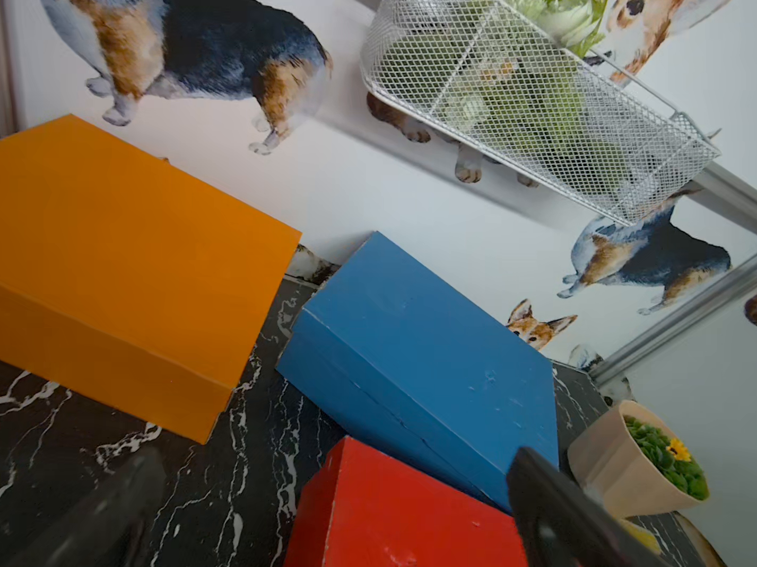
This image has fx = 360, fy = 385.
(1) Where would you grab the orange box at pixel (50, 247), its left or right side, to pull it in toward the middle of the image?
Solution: Right
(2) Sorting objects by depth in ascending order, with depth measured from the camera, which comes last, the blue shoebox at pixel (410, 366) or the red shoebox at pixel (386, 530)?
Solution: The blue shoebox
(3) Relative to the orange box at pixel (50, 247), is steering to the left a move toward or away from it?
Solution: Toward
